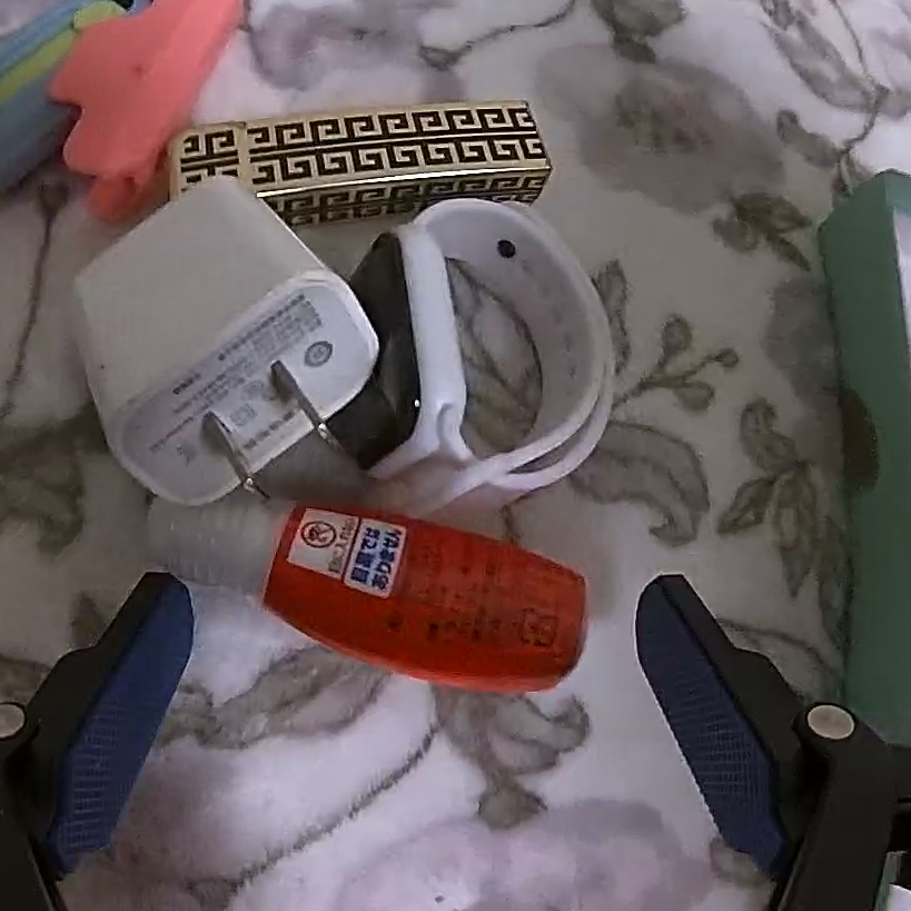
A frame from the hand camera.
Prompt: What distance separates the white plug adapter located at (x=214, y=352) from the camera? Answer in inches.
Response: about 3.5 inches

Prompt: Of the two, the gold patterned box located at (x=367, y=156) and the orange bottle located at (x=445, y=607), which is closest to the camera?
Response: the orange bottle

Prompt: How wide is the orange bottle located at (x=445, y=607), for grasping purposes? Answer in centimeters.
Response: about 2.4 centimeters

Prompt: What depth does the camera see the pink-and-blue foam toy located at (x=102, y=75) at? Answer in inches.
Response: about 4.9 inches

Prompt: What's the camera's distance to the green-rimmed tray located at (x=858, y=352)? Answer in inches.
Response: about 5.5 inches

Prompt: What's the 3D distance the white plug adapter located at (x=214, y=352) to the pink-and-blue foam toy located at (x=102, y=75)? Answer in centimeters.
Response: about 8.3 centimeters

